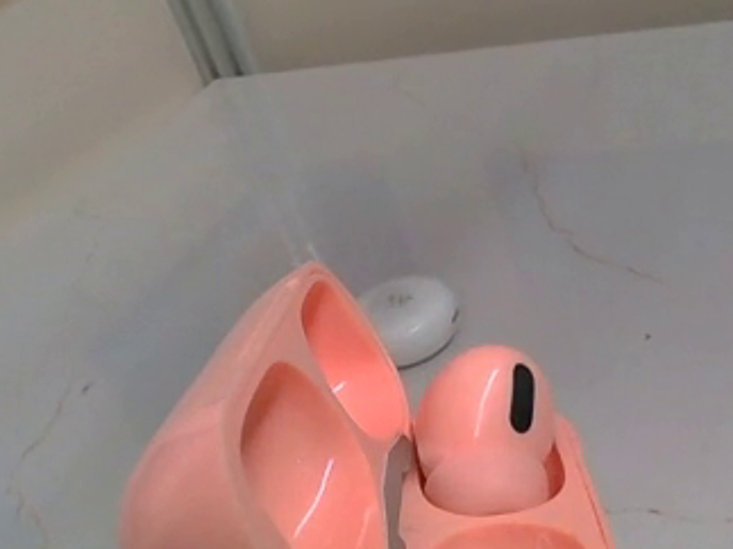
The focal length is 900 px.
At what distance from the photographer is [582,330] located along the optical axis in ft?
1.15

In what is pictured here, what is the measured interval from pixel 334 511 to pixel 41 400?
40.1cm

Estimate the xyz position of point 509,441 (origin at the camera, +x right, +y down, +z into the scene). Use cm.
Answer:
(1.3, 1.5, 8.1)

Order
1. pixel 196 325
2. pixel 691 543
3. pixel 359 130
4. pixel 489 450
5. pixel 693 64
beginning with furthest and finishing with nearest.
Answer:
1. pixel 359 130
2. pixel 693 64
3. pixel 196 325
4. pixel 691 543
5. pixel 489 450

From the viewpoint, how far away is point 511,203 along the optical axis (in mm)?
465

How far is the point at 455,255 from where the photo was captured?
436 millimetres

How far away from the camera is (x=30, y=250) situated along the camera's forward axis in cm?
61.8

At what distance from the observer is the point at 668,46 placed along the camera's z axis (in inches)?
23.04

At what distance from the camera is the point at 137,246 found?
0.57 meters

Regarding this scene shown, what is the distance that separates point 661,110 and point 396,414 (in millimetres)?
461

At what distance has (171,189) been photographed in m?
0.63

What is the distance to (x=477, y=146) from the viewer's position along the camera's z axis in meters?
0.54

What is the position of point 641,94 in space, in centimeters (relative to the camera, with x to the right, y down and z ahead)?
(16.6, -11.0, 53.4)

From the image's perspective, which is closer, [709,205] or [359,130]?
[709,205]

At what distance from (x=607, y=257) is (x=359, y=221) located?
15.8cm

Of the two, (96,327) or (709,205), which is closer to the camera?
(709,205)

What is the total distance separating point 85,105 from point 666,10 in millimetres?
466
